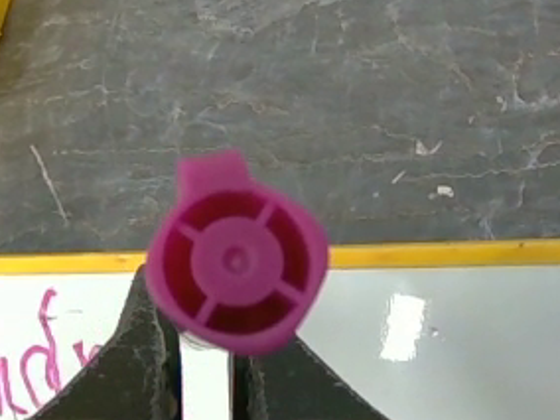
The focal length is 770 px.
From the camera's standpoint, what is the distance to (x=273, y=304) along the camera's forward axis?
0.266 feet

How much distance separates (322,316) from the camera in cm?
20.9

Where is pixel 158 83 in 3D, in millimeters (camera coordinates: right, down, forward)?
(-72, -74, 450)

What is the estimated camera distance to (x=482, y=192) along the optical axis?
35.1cm

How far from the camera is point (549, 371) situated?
196mm

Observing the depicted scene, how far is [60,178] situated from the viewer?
449 mm

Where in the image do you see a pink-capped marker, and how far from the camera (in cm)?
(239, 255), 8.0 cm

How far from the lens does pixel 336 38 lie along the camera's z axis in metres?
0.414

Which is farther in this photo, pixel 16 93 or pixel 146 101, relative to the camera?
pixel 16 93

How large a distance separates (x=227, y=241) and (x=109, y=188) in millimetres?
364

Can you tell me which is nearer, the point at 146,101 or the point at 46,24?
the point at 146,101

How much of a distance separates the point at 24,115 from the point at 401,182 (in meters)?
0.252

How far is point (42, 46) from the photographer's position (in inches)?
19.72

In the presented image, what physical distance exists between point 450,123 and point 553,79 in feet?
0.161

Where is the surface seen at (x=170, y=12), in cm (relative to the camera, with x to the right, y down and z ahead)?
(-6.8, -12.1, 46.8)

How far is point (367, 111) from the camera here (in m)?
0.389

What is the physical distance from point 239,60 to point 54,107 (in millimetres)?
127

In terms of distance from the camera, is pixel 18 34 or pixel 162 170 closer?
pixel 162 170
